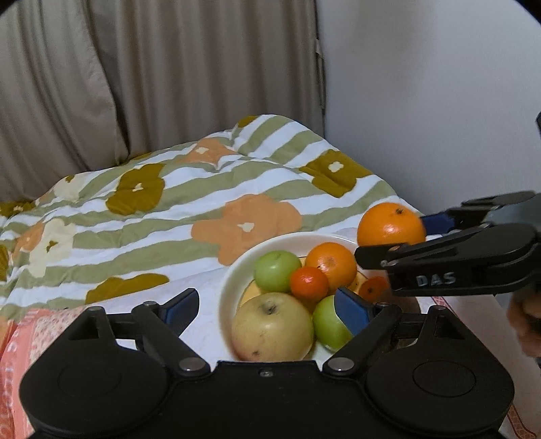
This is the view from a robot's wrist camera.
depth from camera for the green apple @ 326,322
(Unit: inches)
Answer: Depth: 8.3 in.
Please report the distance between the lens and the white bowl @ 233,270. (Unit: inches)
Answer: Maybe 11.0 in.
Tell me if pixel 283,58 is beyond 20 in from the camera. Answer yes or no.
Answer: Yes.
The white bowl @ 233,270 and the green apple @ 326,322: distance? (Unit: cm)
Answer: roughly 11.9 cm
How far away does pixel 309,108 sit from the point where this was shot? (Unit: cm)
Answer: Depth: 123.4 cm.
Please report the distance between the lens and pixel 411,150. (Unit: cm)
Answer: The depth is 79.1 cm.
